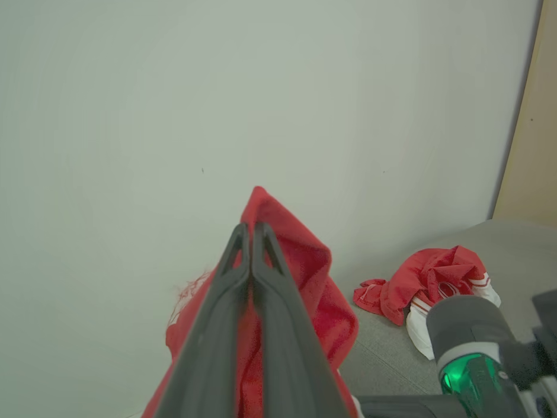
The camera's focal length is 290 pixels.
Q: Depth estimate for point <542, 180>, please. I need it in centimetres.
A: 115.2 cm
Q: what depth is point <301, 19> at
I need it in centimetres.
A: 58.6 cm
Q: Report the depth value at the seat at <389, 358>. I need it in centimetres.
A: 47.4 cm
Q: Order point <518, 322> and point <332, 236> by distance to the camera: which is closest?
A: point <518, 322>
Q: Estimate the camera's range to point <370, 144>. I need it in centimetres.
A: 81.0 cm
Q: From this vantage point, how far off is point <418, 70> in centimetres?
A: 84.7 cm
